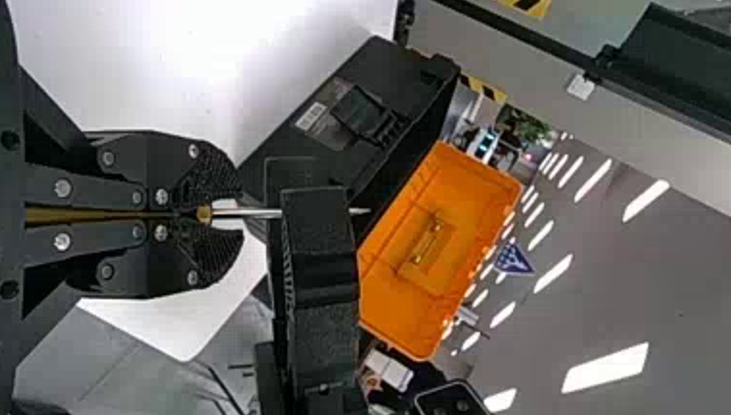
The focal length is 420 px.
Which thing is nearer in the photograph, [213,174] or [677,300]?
[213,174]

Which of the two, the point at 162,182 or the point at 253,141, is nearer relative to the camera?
the point at 162,182

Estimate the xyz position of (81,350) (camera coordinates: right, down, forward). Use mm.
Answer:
(-1148, 580, 1695)

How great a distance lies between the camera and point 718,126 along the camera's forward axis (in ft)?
4.59

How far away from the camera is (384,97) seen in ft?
1.86

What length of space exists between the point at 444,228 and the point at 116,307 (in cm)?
48.8

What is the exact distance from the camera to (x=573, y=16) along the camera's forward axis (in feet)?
7.37

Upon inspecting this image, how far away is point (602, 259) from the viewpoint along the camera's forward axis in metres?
4.88

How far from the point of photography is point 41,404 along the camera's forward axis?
1.65 m

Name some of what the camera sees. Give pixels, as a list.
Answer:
- screwdriver (255, 213)

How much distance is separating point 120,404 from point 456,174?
2.29 meters

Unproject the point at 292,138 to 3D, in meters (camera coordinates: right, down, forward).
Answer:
(-0.092, -0.088, 0.534)

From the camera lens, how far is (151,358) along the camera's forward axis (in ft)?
7.30

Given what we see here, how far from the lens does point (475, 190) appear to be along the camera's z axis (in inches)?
29.95

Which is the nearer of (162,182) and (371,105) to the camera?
(162,182)

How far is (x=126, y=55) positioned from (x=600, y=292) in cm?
515.9

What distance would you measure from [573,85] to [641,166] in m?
0.66

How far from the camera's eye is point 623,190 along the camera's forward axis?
5436 mm
